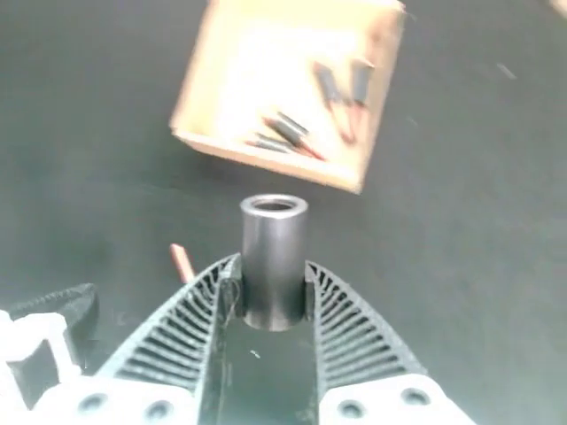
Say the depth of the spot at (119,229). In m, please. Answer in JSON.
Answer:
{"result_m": 0.383}
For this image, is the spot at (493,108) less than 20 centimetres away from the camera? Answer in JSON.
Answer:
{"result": false}
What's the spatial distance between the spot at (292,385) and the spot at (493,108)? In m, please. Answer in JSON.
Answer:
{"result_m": 0.286}
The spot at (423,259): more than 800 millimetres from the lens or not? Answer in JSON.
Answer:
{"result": false}
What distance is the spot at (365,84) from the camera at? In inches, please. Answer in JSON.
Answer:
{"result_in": 14.5}
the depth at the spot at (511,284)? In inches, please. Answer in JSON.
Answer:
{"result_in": 12.1}
